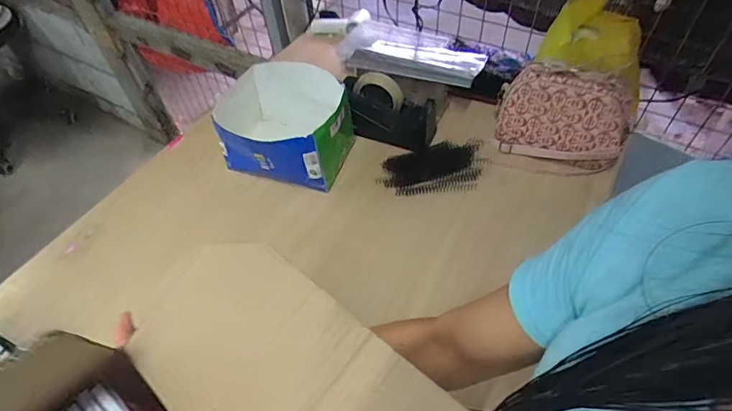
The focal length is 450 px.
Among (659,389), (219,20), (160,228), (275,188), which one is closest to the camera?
(659,389)

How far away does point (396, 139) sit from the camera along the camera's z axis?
0.969 m

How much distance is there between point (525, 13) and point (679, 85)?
38.6 cm

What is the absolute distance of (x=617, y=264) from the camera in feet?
0.776

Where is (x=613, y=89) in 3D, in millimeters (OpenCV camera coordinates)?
(461, -216, 831)

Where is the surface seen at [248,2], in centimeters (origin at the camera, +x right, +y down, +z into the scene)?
(-35.5, -61.4, 134.8)

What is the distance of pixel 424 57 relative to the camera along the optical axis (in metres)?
1.042

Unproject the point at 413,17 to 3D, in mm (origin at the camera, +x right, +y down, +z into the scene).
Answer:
(124, -495, 1174)

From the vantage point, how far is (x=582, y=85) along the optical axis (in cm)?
83.7

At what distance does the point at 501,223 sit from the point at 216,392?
0.703m

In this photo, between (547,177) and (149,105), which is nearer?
(547,177)

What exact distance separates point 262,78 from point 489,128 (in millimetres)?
539

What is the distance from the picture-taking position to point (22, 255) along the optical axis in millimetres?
1816

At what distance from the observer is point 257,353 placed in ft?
1.121

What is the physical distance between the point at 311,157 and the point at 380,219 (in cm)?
18.7

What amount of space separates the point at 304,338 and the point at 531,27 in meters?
1.090

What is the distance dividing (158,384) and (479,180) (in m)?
0.697

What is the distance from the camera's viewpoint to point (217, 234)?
790 mm

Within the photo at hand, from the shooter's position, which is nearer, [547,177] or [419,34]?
[547,177]

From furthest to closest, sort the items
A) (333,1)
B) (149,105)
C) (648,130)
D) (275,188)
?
(149,105), (333,1), (648,130), (275,188)

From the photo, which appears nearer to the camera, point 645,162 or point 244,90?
point 244,90

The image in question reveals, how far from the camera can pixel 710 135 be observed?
3.532 feet

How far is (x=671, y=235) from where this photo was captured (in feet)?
0.707
